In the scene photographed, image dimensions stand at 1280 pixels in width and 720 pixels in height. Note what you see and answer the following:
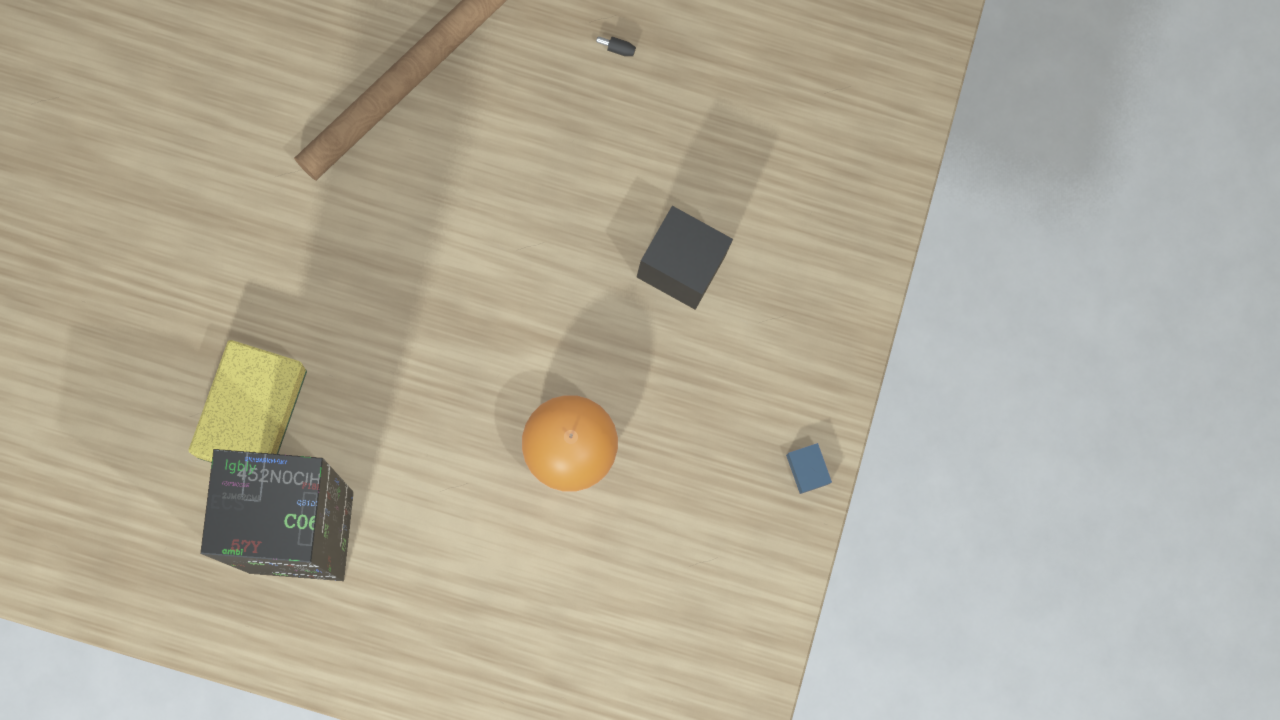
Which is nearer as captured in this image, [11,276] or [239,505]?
[239,505]

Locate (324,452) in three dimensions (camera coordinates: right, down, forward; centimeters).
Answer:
(-24.4, 7.2, 132.5)

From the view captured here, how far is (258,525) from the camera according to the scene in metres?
1.11

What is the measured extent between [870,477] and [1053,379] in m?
0.26

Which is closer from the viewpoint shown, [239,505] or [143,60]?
[239,505]

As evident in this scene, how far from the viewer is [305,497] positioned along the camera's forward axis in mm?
1119

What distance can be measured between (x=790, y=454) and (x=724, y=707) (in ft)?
0.66

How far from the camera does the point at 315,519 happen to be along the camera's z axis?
43.97 inches

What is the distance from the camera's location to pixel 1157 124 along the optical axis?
2.17 m

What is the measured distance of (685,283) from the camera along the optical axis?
131.1cm

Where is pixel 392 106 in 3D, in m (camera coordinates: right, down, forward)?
(-0.197, -0.202, 1.365)

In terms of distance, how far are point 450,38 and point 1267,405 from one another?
1.23 m

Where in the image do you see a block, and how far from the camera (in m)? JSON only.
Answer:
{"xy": [808, 468], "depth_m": 1.332}

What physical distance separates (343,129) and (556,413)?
28.8 cm

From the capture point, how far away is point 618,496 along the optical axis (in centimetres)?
133.3

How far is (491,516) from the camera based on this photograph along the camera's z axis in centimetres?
132.4

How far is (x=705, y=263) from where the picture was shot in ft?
4.31

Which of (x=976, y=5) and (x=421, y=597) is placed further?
(x=976, y=5)
